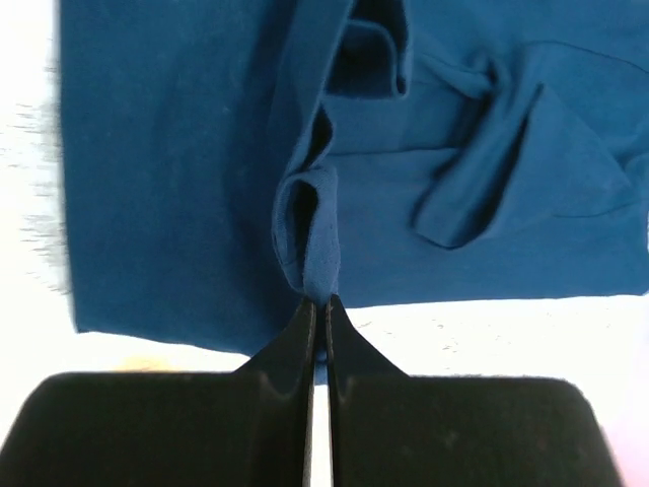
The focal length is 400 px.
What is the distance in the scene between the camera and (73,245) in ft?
0.624

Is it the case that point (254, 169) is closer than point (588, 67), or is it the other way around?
point (254, 169)

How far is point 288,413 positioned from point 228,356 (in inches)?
8.12

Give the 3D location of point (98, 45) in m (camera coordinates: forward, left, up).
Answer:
(0.169, 0.097, 0.087)

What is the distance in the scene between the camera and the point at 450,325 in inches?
12.15

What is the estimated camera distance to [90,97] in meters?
0.175

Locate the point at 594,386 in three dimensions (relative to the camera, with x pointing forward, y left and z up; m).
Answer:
(0.419, -0.287, -0.147)

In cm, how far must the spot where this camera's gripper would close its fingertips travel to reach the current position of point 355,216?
9.5

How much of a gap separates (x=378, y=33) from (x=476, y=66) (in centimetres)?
12.5

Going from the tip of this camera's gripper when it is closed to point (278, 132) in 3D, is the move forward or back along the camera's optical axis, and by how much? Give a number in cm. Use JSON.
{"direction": "forward", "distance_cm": 2.9}

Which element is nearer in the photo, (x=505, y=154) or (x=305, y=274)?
(x=305, y=274)

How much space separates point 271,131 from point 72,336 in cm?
14.7

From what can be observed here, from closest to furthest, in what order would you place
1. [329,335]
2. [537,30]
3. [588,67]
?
1. [329,335]
2. [537,30]
3. [588,67]

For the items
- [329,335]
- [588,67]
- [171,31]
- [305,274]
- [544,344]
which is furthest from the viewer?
[544,344]

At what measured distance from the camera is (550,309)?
13.85 inches

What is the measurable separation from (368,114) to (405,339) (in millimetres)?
163

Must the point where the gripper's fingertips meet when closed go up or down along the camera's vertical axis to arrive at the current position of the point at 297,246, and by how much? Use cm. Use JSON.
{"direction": "up", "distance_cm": 2.0}

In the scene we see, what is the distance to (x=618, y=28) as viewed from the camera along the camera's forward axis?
0.262m

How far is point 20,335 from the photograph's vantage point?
0.642 ft

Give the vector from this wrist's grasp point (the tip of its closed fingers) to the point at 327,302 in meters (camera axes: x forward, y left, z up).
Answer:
(-0.018, -0.002, 0.001)

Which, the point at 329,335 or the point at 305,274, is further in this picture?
the point at 305,274

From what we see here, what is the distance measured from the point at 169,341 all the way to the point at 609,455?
0.220 m

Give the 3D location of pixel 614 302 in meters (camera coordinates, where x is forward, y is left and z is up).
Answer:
(0.388, -0.284, -0.054)

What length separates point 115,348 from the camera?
0.215 meters

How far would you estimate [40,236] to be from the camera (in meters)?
0.187

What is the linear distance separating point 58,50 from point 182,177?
72 millimetres

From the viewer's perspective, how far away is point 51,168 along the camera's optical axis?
18.1cm
